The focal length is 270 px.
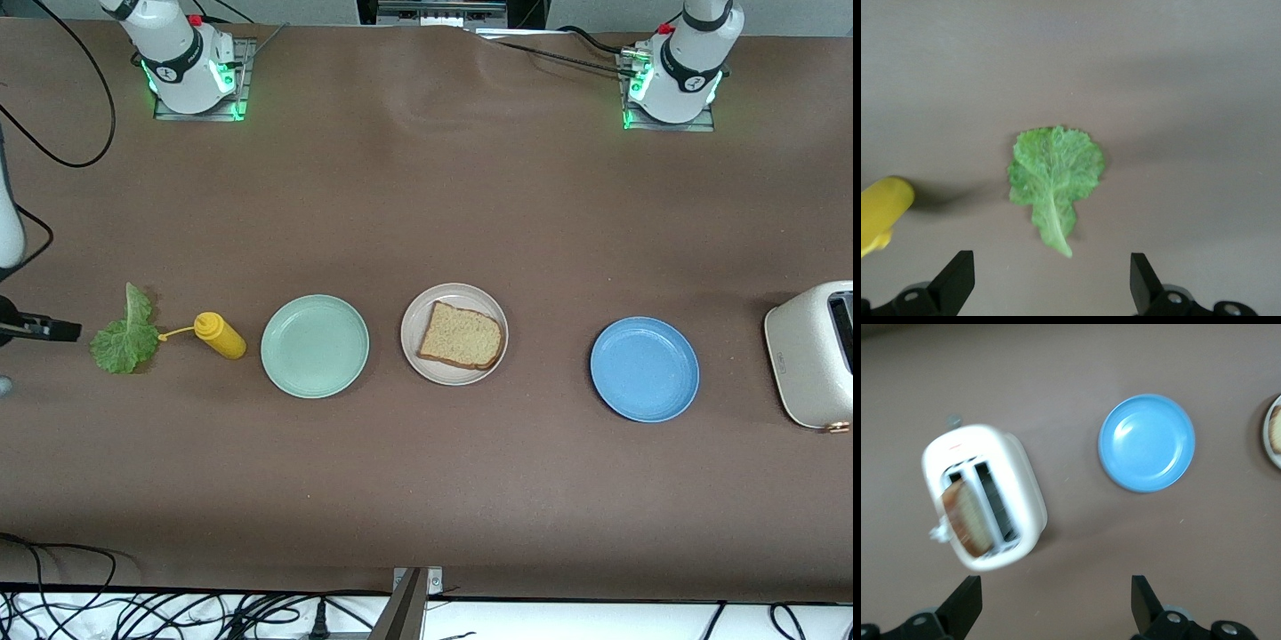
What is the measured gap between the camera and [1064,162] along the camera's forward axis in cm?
32.0

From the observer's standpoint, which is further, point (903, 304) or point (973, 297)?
point (973, 297)

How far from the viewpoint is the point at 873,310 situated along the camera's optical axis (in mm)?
104

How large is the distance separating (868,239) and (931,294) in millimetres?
186

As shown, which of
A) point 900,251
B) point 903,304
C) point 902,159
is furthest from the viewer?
point 900,251

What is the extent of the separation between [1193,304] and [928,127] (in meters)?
0.311

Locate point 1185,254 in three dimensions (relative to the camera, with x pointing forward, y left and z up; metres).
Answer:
(0.403, -0.174, -0.146)

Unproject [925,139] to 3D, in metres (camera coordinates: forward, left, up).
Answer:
(0.314, 0.172, 0.022)

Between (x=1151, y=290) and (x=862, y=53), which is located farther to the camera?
(x=862, y=53)

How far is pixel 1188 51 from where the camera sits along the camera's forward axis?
11.55 inches

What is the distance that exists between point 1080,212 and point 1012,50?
0.217 meters

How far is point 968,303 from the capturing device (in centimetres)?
41.9

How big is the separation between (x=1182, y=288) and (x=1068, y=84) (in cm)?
37.0

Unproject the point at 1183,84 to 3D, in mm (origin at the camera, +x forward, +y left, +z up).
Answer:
(307, -130, 85)

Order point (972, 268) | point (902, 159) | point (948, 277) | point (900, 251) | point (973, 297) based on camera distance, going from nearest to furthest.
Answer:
point (948, 277)
point (972, 268)
point (902, 159)
point (900, 251)
point (973, 297)

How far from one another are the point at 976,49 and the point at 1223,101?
11.33 inches

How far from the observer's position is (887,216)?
0.279m

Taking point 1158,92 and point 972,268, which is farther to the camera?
point 1158,92

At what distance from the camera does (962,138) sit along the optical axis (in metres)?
0.316

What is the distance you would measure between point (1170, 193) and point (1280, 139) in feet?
0.506

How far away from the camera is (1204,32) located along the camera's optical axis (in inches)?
11.30

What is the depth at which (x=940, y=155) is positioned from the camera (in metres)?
0.323

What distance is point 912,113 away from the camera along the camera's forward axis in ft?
0.992
